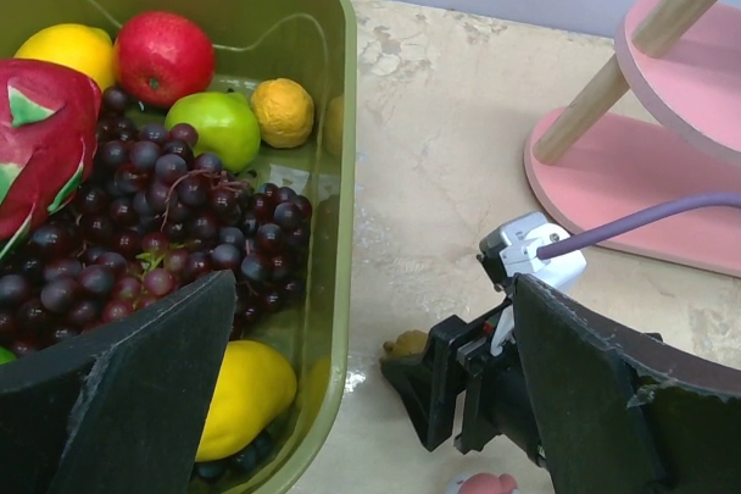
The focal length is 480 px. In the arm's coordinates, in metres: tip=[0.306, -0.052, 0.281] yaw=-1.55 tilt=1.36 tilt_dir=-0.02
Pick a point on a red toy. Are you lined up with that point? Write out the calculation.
Red toy: at (50, 103)
Spot straight below the gripper: (334, 354)
Offset right in the picture ≈ -0.178 m
Offset up in the picture ≈ 0.142 m
Picture right, in the arm's axes = (cos(yaw), sin(yaw)) = (cos(-1.55), sin(-1.55)) = (0.021, -1.000)
Picture up, in the arm's axes = (-sin(yaw), cos(yaw)) = (1.000, 0.021)
Move = offset right × picture right + offset up × picture up = -0.178 × (0.021, -1.000) + 0.142 × (1.000, 0.021) = (0.138, 0.181) m
Goal = tip + move = (0.306, -0.052) + (0.138, 0.181) = (0.444, 0.129) m
Length of the move = √(0.138² + 0.181²) = 0.228 m
Lined up (within 0.02 m)? 0.228 ≥ 0.02, so no
